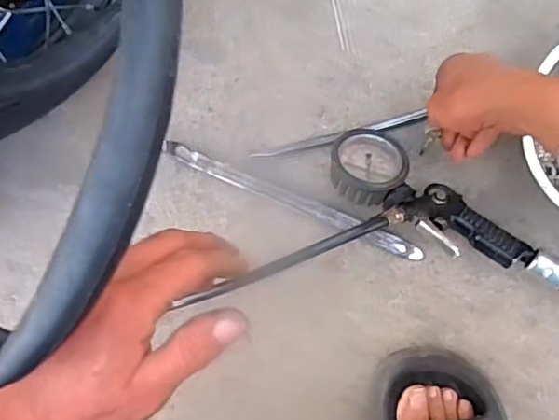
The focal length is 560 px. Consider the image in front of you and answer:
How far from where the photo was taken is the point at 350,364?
0.57 metres

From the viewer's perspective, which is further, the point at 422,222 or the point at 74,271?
the point at 422,222

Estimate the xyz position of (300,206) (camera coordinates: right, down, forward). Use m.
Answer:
(0.021, -0.003, 0.574)

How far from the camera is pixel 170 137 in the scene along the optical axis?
597 mm

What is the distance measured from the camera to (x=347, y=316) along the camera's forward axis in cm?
57.9

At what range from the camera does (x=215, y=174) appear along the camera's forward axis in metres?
0.59

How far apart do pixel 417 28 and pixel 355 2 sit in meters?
0.07

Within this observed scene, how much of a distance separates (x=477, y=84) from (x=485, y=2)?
0.683 ft

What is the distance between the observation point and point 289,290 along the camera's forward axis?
1.916 feet

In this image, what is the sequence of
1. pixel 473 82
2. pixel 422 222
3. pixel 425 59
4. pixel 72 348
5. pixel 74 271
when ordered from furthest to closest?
pixel 425 59, pixel 422 222, pixel 473 82, pixel 72 348, pixel 74 271

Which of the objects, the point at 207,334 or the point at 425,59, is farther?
the point at 425,59

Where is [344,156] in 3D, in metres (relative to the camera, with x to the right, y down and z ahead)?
(0.062, -0.051, 0.538)

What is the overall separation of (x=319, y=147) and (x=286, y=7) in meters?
0.15

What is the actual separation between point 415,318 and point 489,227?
117 mm

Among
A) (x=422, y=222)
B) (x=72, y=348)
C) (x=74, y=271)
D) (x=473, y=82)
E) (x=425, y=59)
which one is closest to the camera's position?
(x=74, y=271)

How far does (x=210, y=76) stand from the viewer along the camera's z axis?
1.973 feet

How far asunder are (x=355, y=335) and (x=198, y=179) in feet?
0.75

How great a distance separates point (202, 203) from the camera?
1.949 ft

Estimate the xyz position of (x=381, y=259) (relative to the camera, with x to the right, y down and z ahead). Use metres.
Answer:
(0.103, 0.050, 0.570)

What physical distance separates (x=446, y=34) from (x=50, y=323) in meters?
0.48

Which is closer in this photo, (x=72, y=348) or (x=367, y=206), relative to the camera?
(x=72, y=348)

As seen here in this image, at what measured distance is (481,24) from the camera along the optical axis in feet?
1.85

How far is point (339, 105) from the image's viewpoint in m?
0.58
